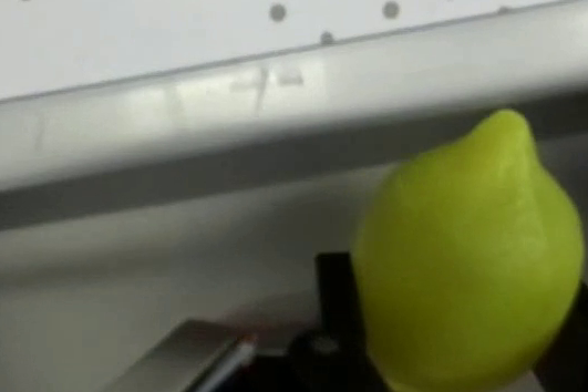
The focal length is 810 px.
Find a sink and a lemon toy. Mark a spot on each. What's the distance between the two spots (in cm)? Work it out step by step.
Sink: pixel (223, 110), depth ≈ 14.4 cm
Lemon toy: pixel (473, 229), depth ≈ 13.4 cm
Gap across the image ≈ 4.7 cm
Depth gap = 14.4 − 13.4 = 1.0 cm
Straight-line distance = √(gap across the image² + depth gap²) = √(4.7² + 1.0²) = 4.8 cm
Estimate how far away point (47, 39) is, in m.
0.141
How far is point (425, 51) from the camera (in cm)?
13.7
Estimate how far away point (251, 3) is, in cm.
13.8
